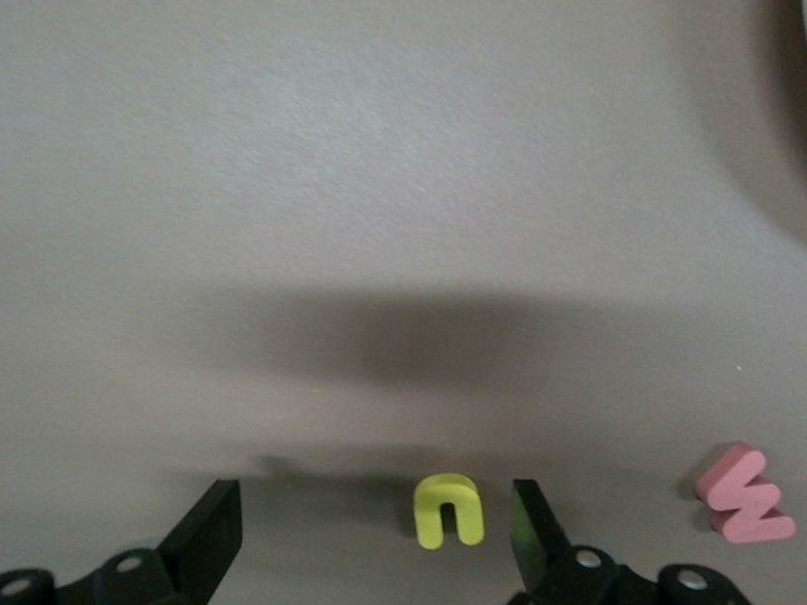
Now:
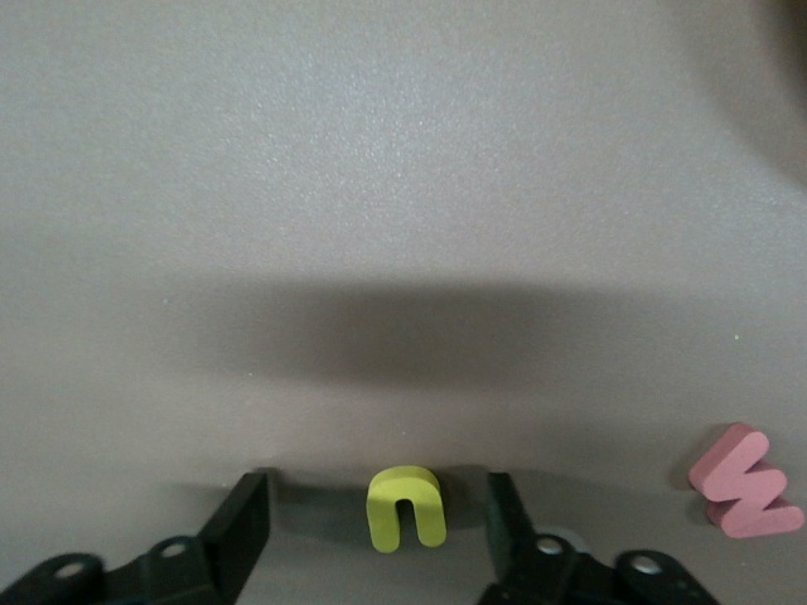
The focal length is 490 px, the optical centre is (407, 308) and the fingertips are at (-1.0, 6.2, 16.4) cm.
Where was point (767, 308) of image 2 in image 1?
[766, 343]
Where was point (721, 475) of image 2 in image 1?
[724, 488]
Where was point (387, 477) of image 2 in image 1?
[433, 482]
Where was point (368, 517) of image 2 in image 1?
[415, 517]
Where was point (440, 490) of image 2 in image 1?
[479, 496]
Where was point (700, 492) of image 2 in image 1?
[705, 502]
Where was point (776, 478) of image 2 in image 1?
[771, 491]
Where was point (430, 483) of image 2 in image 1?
[472, 489]
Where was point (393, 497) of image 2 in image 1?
[438, 501]
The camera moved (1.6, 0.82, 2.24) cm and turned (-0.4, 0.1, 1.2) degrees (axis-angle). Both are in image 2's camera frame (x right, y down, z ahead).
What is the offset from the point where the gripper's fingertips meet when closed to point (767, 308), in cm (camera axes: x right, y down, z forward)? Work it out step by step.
In image 1: (766, 343)
Lens distortion: small
Corrected for the turn = (766, 343) rotated by (0.4, -0.1, -1.2) degrees = (765, 332)
Shift in y = 332 - 308 = 24 px
Pixels from centre = 332 - 308 = 24 px
Depth = (focal length * move down - pixels from centre * move ahead) / shift = (490 * 0.82 - 24 * 2.24) / 24 = (401.8 - 53.76) / 24 = 348.04 / 24 = 14.5 cm
Right of the camera = (x - centre x) * depth / focal length = (767 - 407) * 14.5 / 490 = 10.7 cm
Down from the camera = (y - centre y) * depth / focal length = (308 - 308) * 14.5 / 490 = 0.0 cm
Offset = (right, down, depth) - fingertips = (10.7, 0.0, 14.5) - (-1.0, 6.2, 16.4) = (11.7, -6.2, -1.9) cm
Between the fingers? no
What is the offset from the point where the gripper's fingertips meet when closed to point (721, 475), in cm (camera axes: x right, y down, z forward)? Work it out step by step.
In image 1: (724, 488)
Lens distortion: small
Corrected for the turn = (724, 488) rotated by (0.4, -0.1, -1.2) degrees = (726, 477)
Shift in x = 726 - 721 = 5 px, too small to triangulate
Depth ≈ 14.6 cm
Right of the camera ≈ 9.5 cm
Down from the camera ≈ 5.1 cm
Offset = (right, down, depth) - fingertips = (9.5, 5.1, 14.6) - (-1.0, 6.2, 16.4) = (10.5, -1.1, -1.8) cm
Between the fingers? no
